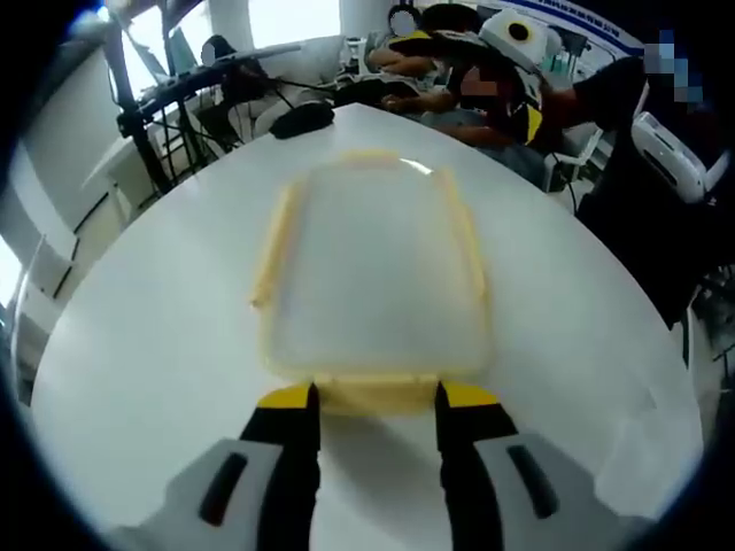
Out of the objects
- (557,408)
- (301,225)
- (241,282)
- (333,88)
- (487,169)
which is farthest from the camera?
(333,88)

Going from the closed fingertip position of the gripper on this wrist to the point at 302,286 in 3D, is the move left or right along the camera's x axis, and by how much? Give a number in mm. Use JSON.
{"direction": "left", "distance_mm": 45}

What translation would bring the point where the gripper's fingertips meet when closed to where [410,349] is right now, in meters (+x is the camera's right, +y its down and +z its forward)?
(0.024, -0.007, 0.011)

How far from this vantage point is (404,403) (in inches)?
4.55

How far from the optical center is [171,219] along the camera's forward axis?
8.15 inches

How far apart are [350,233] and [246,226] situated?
96 mm

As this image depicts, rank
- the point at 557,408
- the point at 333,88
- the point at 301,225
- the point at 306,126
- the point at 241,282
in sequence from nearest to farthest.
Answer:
the point at 557,408 < the point at 241,282 < the point at 301,225 < the point at 306,126 < the point at 333,88

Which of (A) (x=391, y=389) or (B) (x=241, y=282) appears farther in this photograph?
(B) (x=241, y=282)

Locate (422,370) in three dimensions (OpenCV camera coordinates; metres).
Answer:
(0.028, 0.054, 0.128)

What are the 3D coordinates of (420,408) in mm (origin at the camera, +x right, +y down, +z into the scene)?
(26, 73, 116)

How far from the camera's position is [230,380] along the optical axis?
12.2 cm

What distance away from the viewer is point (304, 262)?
16.9 cm

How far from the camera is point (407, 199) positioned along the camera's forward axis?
0.673 ft

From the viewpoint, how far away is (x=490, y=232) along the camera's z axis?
0.604 ft

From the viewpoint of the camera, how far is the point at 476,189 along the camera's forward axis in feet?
0.704

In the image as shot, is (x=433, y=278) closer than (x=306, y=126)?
Yes

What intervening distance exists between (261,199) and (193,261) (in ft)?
0.291

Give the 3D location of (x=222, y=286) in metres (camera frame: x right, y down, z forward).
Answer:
(-0.115, 0.009, 0.159)

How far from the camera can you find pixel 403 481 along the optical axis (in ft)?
0.306

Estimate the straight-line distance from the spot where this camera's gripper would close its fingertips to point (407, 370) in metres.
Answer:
0.022

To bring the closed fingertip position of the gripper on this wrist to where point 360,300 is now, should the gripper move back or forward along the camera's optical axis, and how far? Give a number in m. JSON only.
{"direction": "forward", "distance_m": 0.029}

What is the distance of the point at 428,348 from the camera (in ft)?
0.443

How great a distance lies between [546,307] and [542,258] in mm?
47

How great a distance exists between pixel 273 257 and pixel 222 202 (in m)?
0.115

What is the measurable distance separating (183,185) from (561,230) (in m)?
0.471

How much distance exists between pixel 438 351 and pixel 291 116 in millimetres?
339

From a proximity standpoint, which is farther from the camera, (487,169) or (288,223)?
(487,169)
